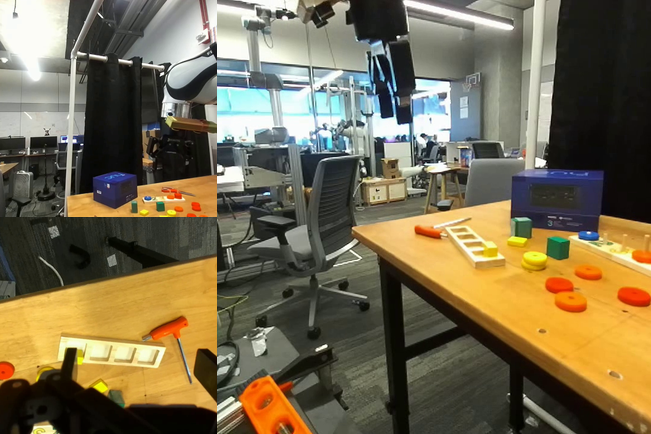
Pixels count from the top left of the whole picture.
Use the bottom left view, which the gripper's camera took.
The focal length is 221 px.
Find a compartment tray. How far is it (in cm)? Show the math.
Location: (113, 353)
Opposite edges: (59, 347), (162, 357)
Size in pixels = √((162 - 59)² + (357 - 347)²) = 103 px
Real size ≈ 21.5 cm
Distance = focal length · real size / size in pixels = 221 · 21.5 / 103 = 46.1 cm
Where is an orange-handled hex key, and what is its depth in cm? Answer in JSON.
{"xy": [169, 328], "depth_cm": 42.9}
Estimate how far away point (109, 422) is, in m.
0.08
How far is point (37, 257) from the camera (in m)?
1.18
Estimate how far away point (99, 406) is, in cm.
8.6
